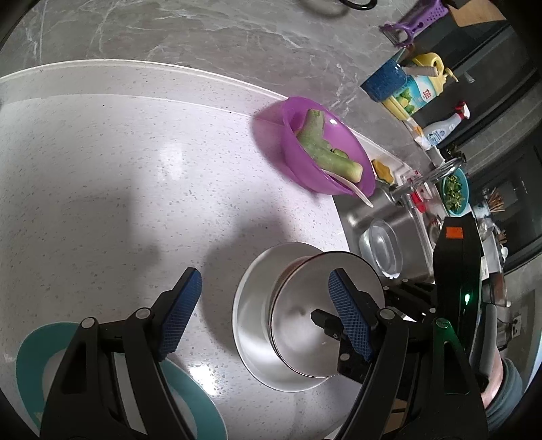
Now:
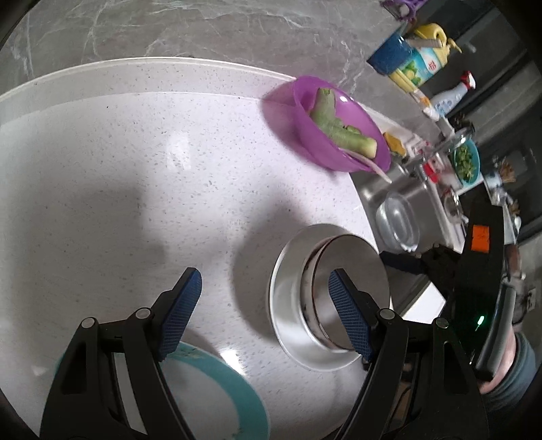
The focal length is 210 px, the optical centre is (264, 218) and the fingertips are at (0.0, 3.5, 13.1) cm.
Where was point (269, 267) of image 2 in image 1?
[239, 282]
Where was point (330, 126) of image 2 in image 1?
[316, 147]
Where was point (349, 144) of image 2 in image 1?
[334, 167]
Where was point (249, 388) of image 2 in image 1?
[210, 402]
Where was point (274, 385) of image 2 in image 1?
[236, 402]
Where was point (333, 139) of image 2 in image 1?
[318, 161]
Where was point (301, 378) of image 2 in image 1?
[265, 397]
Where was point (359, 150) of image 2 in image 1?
[344, 174]
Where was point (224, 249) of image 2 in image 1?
[195, 259]
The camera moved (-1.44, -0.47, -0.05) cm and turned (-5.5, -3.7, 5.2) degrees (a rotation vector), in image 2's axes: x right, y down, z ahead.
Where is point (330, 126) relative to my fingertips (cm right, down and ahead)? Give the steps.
Same point in image 1: (316, 147)
Lens distortion: too large to triangulate
Depth by eye: about 28.8 cm
Right of the camera: about 10.1 cm
Down from the camera: about -14.2 cm
From the fingertips = (right, down, depth) - fingertips = (10.1, -14.2, 28.8) - (0.0, 3.5, 13.1) = (10.1, -17.7, 15.7) cm
Is that point where the fingertips would close? no
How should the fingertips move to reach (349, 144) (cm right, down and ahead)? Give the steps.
Same point in image 1: (334, 167)
Lens distortion: too large to triangulate
Depth by eye: about 28.3 cm
Right of the camera: about 12.7 cm
Down from the camera: about -11.1 cm
From the fingertips = (right, down, depth) - fingertips = (12.7, -11.1, 28.3) - (0.0, 3.5, 13.1) = (12.7, -14.6, 15.2) cm
Is that point where the fingertips would close? no
